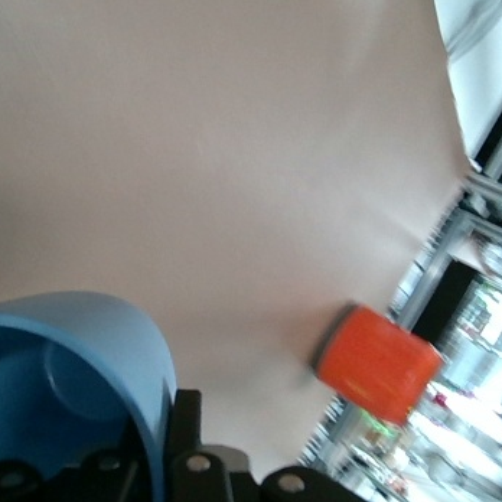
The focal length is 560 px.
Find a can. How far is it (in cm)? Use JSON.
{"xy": [380, 362], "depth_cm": 105.0}
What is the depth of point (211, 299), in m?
0.604
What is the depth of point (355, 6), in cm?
54.3
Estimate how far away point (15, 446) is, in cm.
18.8
